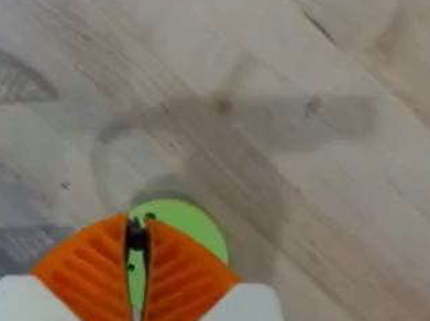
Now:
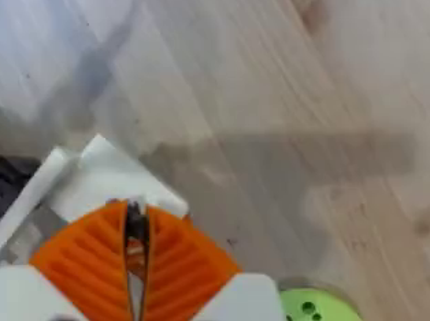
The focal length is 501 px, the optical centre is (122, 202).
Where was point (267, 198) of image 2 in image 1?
[78, 132]
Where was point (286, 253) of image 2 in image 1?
[116, 176]
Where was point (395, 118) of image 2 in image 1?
[158, 13]
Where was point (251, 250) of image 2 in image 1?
[84, 186]
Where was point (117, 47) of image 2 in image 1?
out of view
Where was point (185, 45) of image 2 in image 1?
out of view
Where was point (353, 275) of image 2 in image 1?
[182, 173]
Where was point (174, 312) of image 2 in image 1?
on the gripper
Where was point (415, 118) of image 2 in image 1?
[176, 6]
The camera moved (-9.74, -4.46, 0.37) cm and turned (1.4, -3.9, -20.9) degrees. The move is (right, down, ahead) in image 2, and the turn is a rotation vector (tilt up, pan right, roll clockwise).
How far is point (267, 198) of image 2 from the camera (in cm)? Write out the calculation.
In image 1: (78, 132)
Lens distortion: small
With the camera's turn undone = (78, 132) rotated by (-1.4, 3.9, 20.9) degrees = (137, 139)
Parallax in x = 137 - 267 = -130 px
Pixels from centre = 137 - 122 = 15 px
Depth = (focal length × move right - pixels from centre × move ahead) / parallax = (501 × (-9.74) - 15 × 0.37) / (-130) = (-4879.74 - 5.55) / (-130) = -4885.29 / (-130) = 37.6 cm
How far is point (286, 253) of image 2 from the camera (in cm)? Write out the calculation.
In image 1: (116, 176)
Lens distortion: small
With the camera's turn undone = (116, 176) rotated by (-1.4, 3.9, 20.9) degrees = (157, 194)
Parallax in x = 157 - 286 = -129 px
Pixels from centre = 157 - 122 = 35 px
Depth = (focal length × move right - pixels from centre × move ahead) / parallax = (501 × (-9.74) - 35 × 0.37) / (-129) = (-4879.74 - 12.95) / (-129) = -4892.69 / (-129) = 37.9 cm
